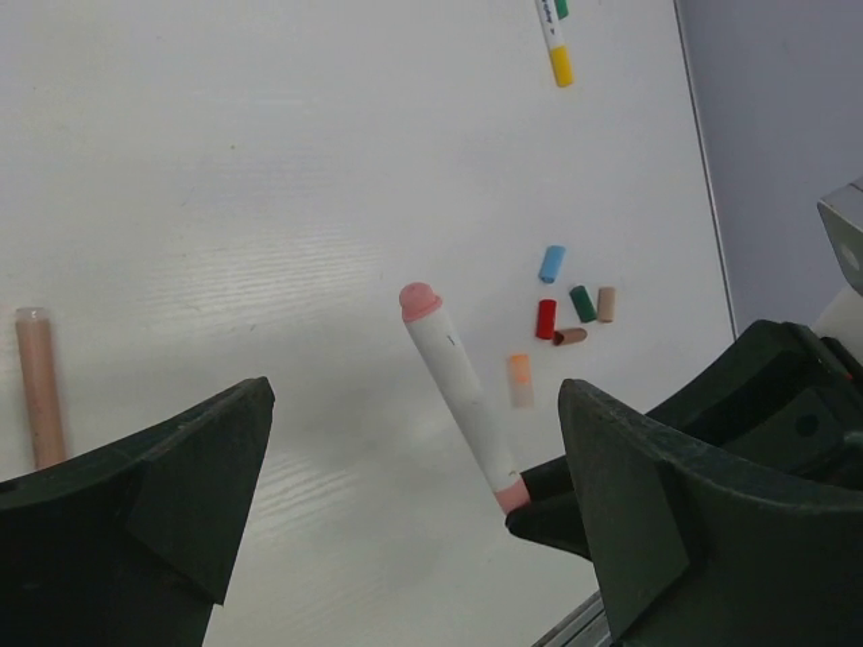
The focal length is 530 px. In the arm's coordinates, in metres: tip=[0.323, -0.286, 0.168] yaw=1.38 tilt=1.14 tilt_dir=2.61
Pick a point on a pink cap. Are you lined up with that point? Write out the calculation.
Pink cap: pixel (418, 299)
Where the gripper would land if lowered straight down: (247, 396)
Error right in the image: about 0.017 m
Error up in the image: about 0.031 m
Image right, in the arm's axes = (cos(yaw), sin(yaw)) = (cos(1.38), sin(1.38)) = (0.190, 0.982)
Image up, in the arm's axes = (-sin(yaw), cos(yaw)) = (-0.982, 0.190)
Move = error right * image right + error up * image up = 0.017 * (0.190, 0.982) + 0.031 * (-0.982, 0.190) = (-0.027, 0.023) m
New position = tip + move = (0.323, -0.286) + (-0.027, 0.023) = (0.296, -0.263) m
Distance to move = sqrt((-0.027)^2 + 0.023^2) = 0.035 m
Lined up (within 0.02 m)? 0.035 >= 0.02, so no
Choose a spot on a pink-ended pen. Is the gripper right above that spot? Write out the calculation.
Pink-ended pen: pixel (436, 340)
Where the gripper would land if lowered straight down: (247, 396)
Error right in the image: about 0.024 m
Error up in the image: about 0.017 m
Image right, in the arm's axes = (cos(yaw), sin(yaw)) = (cos(1.38), sin(1.38)) = (0.190, 0.982)
Image up, in the arm's axes = (-sin(yaw), cos(yaw)) = (-0.982, 0.190)
Move = error right * image right + error up * image up = 0.024 * (0.190, 0.982) + 0.017 * (-0.982, 0.190) = (-0.012, 0.027) m
New position = tip + move = (0.323, -0.286) + (-0.012, 0.027) = (0.311, -0.259) m
Distance to move = sqrt((-0.012)^2 + 0.027^2) = 0.030 m
Lined up (within 0.02 m)? 0.030 >= 0.02, so no
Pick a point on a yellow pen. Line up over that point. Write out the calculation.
Yellow pen: pixel (564, 77)
Where the gripper would land if lowered straight down: (247, 396)
Error right in the image: about 0.247 m
Error up in the image: about 0.269 m
Image right, in the arm's axes = (cos(yaw), sin(yaw)) = (cos(1.38), sin(1.38)) = (0.190, 0.982)
Image up, in the arm's axes = (-sin(yaw), cos(yaw)) = (-0.982, 0.190)
Move = error right * image right + error up * image up = 0.247 * (0.190, 0.982) + 0.269 * (-0.982, 0.190) = (-0.217, 0.294) m
New position = tip + move = (0.323, -0.286) + (-0.217, 0.294) = (0.106, 0.008) m
Distance to move = sqrt((-0.217)^2 + 0.294^2) = 0.365 m
Lined up to begin with (within 0.02 m)? 0.365 >= 0.02, so no
